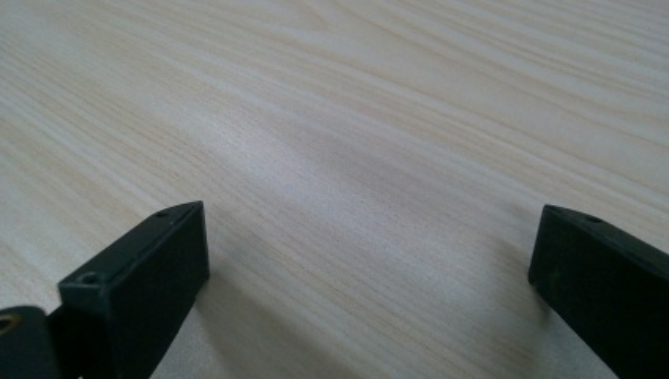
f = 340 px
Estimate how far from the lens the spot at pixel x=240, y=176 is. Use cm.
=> About 11.3 cm.
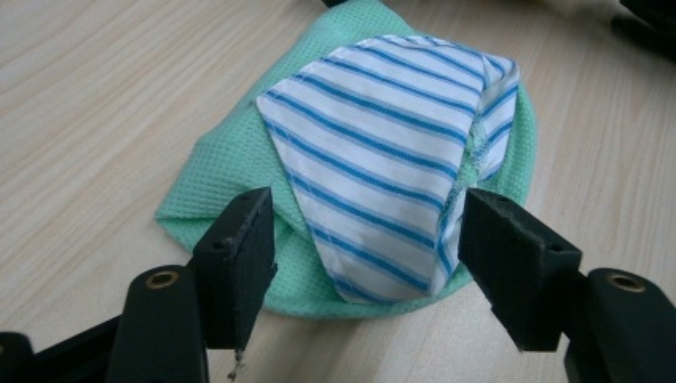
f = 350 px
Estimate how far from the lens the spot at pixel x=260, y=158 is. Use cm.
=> About 13.5 cm.
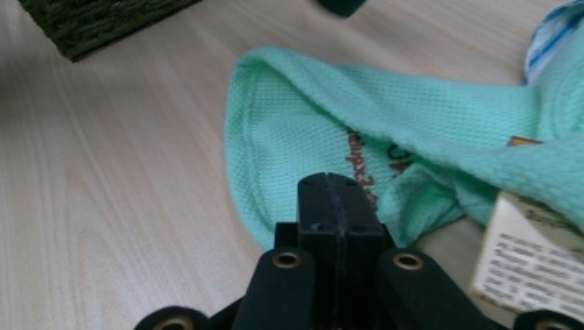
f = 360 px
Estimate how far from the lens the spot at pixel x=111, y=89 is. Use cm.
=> About 23.7 cm.
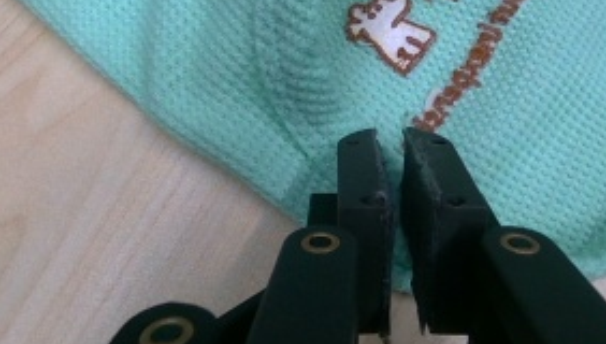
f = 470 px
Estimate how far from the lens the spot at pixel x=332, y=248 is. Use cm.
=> About 6.9 cm.
